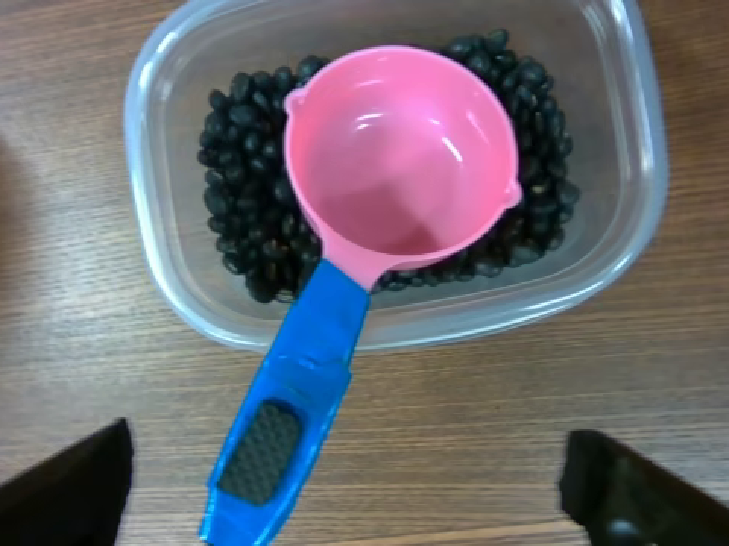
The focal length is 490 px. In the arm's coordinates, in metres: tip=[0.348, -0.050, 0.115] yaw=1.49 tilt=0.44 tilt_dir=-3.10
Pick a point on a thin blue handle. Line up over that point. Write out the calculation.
Thin blue handle: pixel (301, 381)
Going straight down, the gripper lands at: (373, 351)
Error right in the picture ≈ -0.018 m
Error up in the picture ≈ 0.006 m (measured in the arm's xy plane; from this camera angle, the point appears below the landing spot)
Picture right, in the arm's axes = (cos(yaw), sin(yaw)) = (cos(1.49), sin(1.49)) = (0.081, 0.997)
Picture up, in the arm's axes = (-sin(yaw), cos(yaw)) = (-0.997, 0.081)
Move = error right × picture right + error up × picture up = -0.018 × (0.081, 0.997) + 0.006 × (-0.997, 0.081) = (-0.007, -0.017) m
New position = tip + move = (0.348, -0.050) + (-0.007, -0.017) = (0.341, -0.067) m
Length of the move = √((-0.007)² + (-0.017)²) = 0.018 m
Lined up already (within 0.02 m)? 0.018 < 0.02, so yes
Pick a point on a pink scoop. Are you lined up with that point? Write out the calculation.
Pink scoop: pixel (401, 156)
Going straight down, the gripper lands at: (373, 351)
Error right in the picture ≈ 0.011 m
Error up in the picture ≈ 0.076 m
Picture right, in the arm's axes = (cos(yaw), sin(yaw)) = (cos(1.49), sin(1.49)) = (0.081, 0.997)
Picture up, in the arm's axes = (-sin(yaw), cos(yaw)) = (-0.997, 0.081)
Move = error right × picture right + error up × picture up = 0.011 × (0.081, 0.997) + 0.076 × (-0.997, 0.081) = (-0.075, 0.017) m
New position = tip + move = (0.348, -0.050) + (-0.075, 0.017) = (0.273, -0.033) m
Length of the move = √((-0.075)² + 0.017²) = 0.077 m
Lined up (within 0.02 m)? 0.077 ≥ 0.02, so no
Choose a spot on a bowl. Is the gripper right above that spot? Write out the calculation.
Bowl: pixel (224, 37)
Going straight down, the gripper lands at: (373, 351)
Error right in the picture ≈ -0.047 m
Error up in the picture ≈ 0.113 m
Picture right, in the arm's axes = (cos(yaw), sin(yaw)) = (cos(1.49), sin(1.49)) = (0.081, 0.997)
Picture up, in the arm's axes = (-sin(yaw), cos(yaw)) = (-0.997, 0.081)
Move = error right × picture right + error up × picture up = -0.047 × (0.081, 0.997) + 0.113 × (-0.997, 0.081) = (-0.116, -0.038) m
New position = tip + move = (0.348, -0.050) + (-0.116, -0.038) = (0.232, -0.088) m
Length of the move = √((-0.116)² + (-0.038)²) = 0.122 m
Lined up (within 0.02 m)? 0.122 ≥ 0.02, so no
